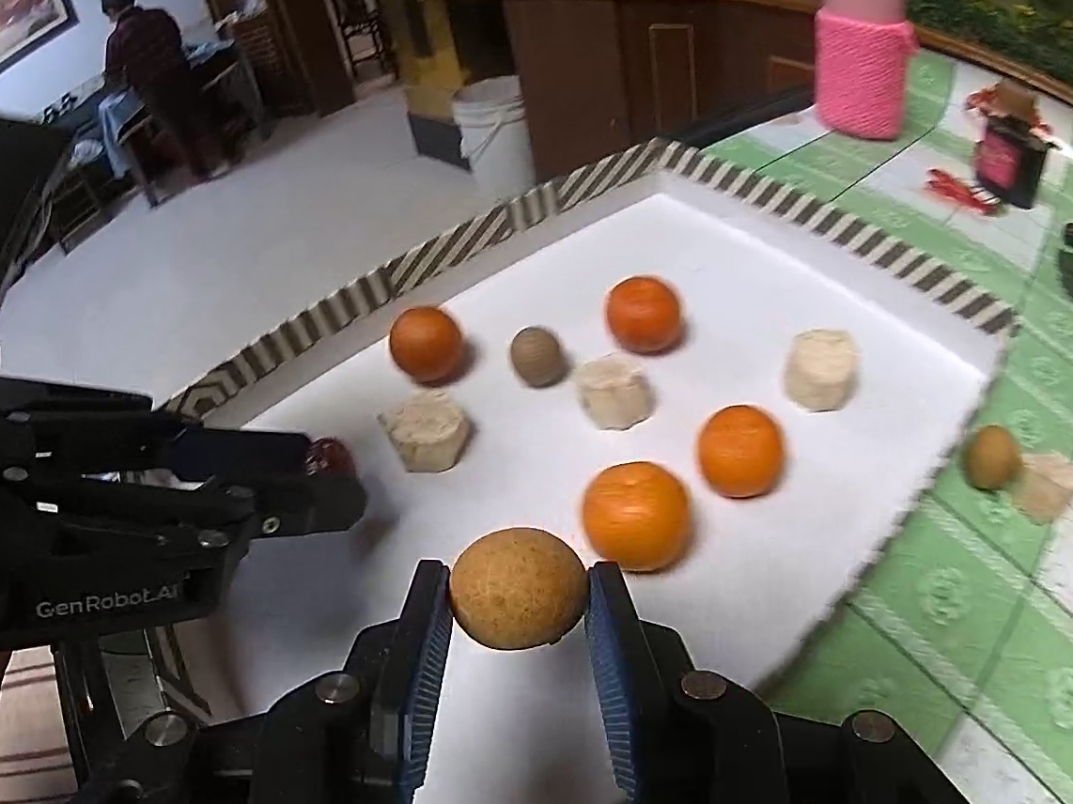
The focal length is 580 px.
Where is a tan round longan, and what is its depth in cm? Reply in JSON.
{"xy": [519, 587], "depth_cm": 10.6}
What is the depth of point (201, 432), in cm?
16.7
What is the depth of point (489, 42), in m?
1.703
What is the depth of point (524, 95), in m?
1.535
